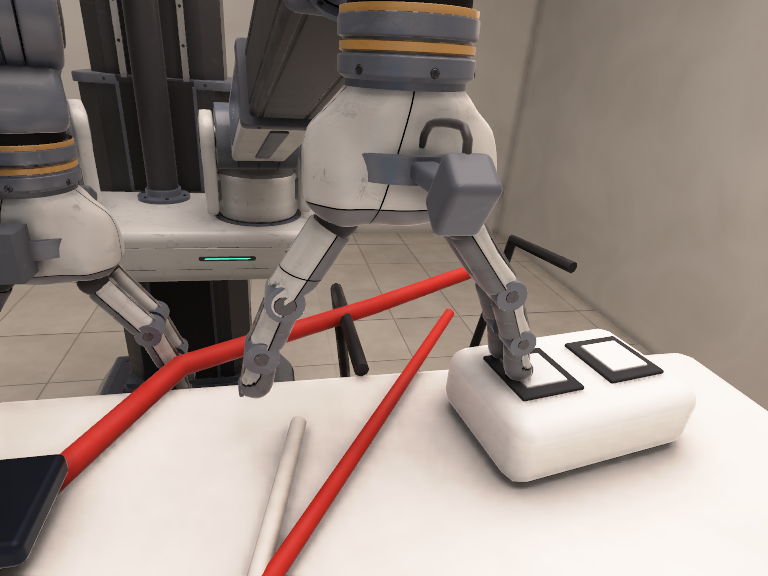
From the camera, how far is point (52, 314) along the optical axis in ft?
5.994

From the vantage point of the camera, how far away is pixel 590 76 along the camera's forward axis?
2.237 meters

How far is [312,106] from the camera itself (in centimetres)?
45.9

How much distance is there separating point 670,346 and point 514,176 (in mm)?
1483

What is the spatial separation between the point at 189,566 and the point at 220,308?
877mm

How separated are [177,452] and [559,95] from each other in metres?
2.681

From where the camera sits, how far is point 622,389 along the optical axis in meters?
0.287

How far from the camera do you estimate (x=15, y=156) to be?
25.6 cm

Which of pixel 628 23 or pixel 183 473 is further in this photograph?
pixel 628 23

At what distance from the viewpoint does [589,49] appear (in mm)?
2238

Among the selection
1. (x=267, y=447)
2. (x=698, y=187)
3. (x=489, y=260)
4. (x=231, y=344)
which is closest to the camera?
(x=489, y=260)

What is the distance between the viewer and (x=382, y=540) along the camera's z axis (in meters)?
0.233

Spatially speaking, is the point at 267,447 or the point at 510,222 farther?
the point at 510,222

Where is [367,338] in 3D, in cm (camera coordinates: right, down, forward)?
(-6.5, 20.0, 185.3)

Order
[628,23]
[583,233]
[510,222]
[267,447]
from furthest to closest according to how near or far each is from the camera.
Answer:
[510,222] > [583,233] > [628,23] > [267,447]

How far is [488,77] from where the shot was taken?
2738 millimetres

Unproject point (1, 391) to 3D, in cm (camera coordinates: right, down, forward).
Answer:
(-115.5, 31.3, 141.5)

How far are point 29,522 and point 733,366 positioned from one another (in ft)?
6.322

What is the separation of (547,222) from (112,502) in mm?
2639

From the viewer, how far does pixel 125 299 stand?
31.9cm

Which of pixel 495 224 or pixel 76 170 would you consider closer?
pixel 76 170

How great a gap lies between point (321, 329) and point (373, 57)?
0.263 m

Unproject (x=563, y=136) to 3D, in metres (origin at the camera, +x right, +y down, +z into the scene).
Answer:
(0.939, -0.793, 2.452)
